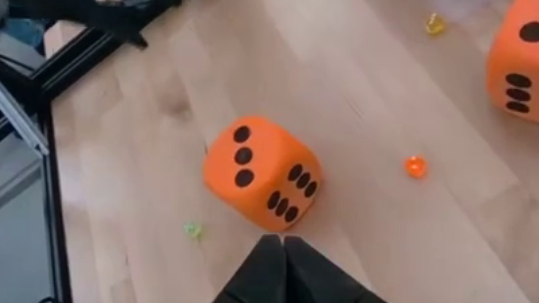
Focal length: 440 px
Which direction, left or right, is a sideways-moving arm going if it passes over the tiny orange bead at 415,163 before the die at 263,169?
A) right B) left
=> B
In the camera view, does sliding the die at 263,169 toward the tiny orange bead at 415,163 mean moving it left or right?
A) left B) right
=> B
